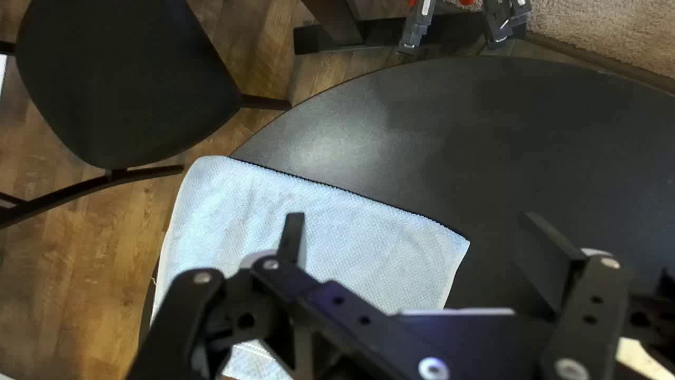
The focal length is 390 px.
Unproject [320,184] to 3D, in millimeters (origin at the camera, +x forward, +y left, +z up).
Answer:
(547, 27, 11)

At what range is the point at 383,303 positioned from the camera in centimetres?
55.9

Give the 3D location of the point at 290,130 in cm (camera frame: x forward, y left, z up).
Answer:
(54.6, 6.9, 8.7)

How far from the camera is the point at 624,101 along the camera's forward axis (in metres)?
0.48

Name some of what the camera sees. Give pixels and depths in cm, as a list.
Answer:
- towel (327, 227): 55.4 cm

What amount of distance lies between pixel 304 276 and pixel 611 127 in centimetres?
52.4

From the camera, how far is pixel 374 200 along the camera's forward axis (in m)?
0.54

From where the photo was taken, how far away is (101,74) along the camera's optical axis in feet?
2.98

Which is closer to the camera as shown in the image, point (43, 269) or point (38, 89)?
point (38, 89)

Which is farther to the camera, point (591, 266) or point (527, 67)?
point (527, 67)

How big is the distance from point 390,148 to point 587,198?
261 millimetres

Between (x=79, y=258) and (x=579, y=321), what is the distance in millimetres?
1820

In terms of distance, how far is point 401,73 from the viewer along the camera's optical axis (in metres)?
0.52

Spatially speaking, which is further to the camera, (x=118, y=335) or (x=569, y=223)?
(x=118, y=335)

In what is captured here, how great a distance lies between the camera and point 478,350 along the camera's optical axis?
0.279ft

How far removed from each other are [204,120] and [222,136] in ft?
1.50

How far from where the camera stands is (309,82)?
1273mm

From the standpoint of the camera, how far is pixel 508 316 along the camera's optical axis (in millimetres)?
98
